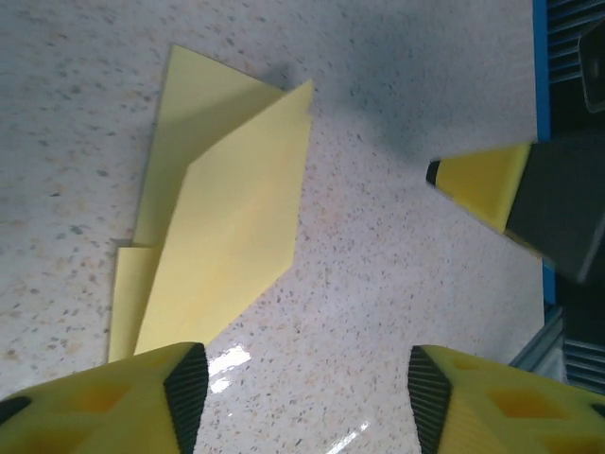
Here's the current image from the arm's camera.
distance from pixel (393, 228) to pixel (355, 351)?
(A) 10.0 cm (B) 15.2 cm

A

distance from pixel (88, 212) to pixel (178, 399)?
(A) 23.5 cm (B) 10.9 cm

B

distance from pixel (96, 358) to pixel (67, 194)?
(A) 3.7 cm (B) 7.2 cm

B

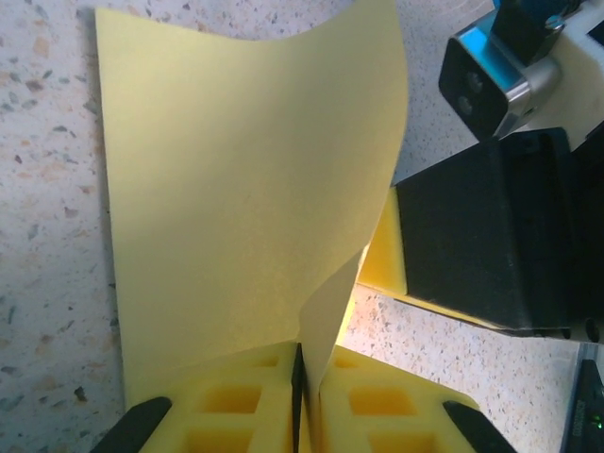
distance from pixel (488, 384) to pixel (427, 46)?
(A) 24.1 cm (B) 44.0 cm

A

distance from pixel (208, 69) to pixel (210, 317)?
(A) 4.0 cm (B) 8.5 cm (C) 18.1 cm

B

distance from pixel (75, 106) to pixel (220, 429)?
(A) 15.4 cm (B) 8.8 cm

B

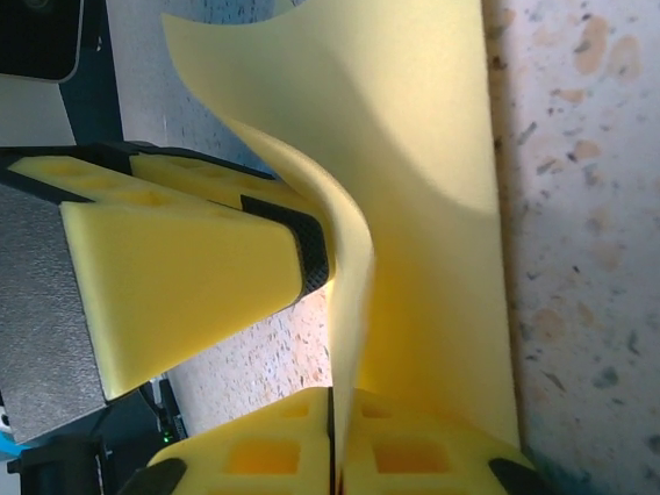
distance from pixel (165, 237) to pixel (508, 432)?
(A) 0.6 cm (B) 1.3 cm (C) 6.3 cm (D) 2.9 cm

C

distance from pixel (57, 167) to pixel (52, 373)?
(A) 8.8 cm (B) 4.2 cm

B

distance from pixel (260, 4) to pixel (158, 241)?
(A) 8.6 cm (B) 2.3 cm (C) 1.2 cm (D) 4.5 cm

A

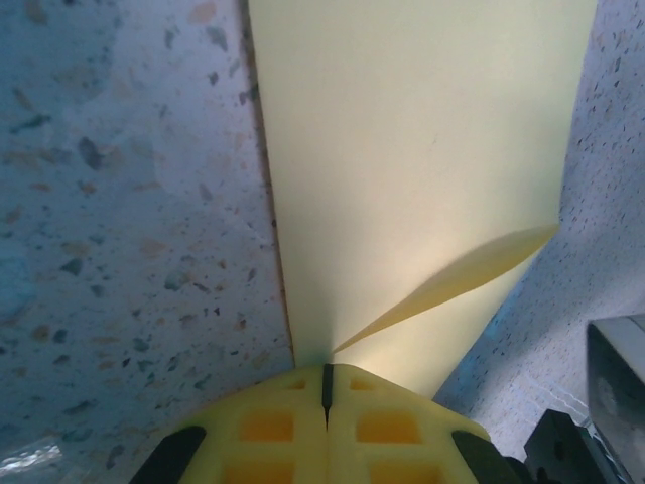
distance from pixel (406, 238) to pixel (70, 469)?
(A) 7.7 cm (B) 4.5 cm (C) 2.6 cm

A

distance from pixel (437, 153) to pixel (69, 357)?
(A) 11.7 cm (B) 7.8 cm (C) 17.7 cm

B

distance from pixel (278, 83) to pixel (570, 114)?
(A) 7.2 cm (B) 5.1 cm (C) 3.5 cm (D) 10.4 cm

D

